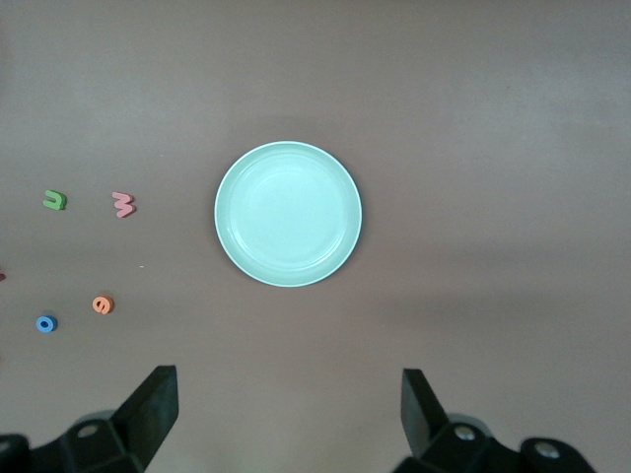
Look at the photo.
how far to the blue plate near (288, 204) from gripper tips in each direction
Reply in plain English. About 2.7 cm to the left, 6.3 cm up and 37.8 cm forward.
